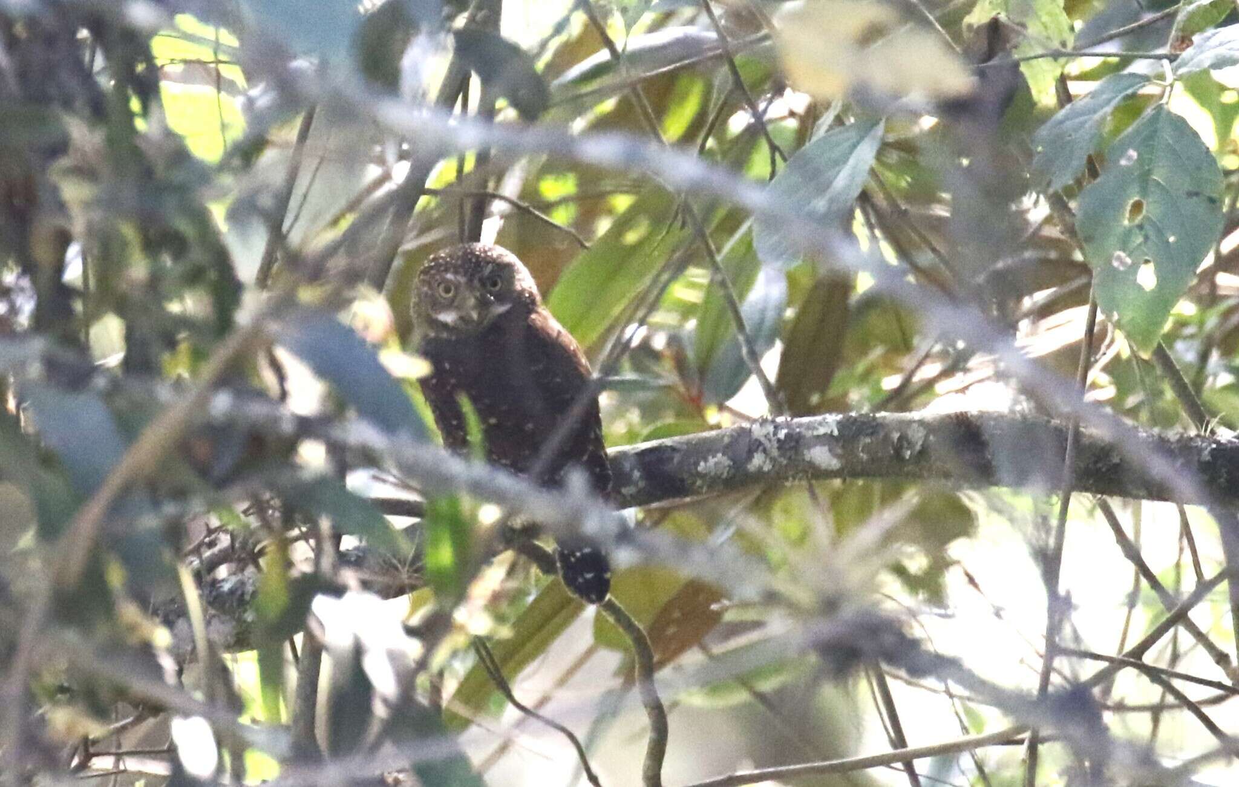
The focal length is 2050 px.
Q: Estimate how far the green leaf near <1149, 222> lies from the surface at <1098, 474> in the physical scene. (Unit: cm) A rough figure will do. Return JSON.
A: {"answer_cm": 13}
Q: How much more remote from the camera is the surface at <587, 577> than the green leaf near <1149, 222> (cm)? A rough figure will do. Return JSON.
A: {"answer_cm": 17}
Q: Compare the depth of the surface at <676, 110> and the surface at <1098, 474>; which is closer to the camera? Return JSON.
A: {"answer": "surface at <1098, 474>"}
